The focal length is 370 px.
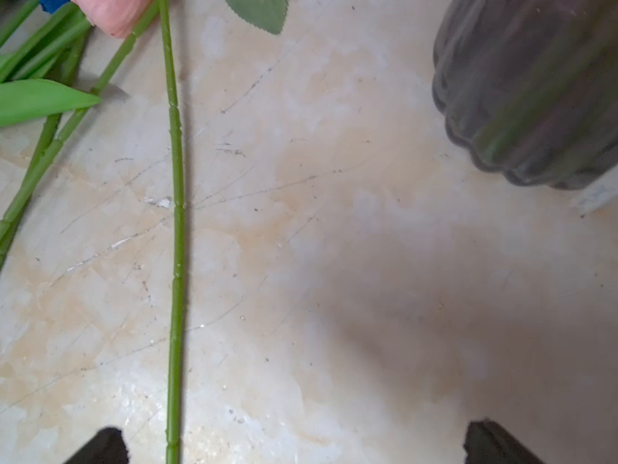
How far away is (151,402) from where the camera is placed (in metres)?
0.184

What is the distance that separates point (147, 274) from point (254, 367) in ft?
0.242

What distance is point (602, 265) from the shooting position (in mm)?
175

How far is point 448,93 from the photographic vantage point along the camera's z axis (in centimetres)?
17.3

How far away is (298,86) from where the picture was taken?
206 mm

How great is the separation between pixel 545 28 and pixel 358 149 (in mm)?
95

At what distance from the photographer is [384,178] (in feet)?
0.631

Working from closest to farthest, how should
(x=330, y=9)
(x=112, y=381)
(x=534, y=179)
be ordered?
(x=534, y=179), (x=112, y=381), (x=330, y=9)

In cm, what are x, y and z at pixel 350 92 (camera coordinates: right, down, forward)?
(2.2, -6.9, 20.2)

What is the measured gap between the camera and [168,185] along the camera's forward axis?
0.670ft

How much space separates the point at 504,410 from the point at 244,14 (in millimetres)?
232

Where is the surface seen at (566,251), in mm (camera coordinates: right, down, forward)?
(118, 9, 177)

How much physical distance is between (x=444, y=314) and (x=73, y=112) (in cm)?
23.1

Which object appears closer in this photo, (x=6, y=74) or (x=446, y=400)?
(x=446, y=400)

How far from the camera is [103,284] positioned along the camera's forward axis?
0.650ft

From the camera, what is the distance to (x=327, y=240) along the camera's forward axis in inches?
7.47

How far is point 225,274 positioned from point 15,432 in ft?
0.448

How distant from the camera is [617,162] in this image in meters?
0.137

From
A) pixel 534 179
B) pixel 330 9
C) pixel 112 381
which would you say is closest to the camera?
pixel 534 179

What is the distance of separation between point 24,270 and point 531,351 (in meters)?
0.264

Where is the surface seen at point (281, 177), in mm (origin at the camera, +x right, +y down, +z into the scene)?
(-15, -27, 198)

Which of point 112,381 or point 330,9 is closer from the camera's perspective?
point 112,381
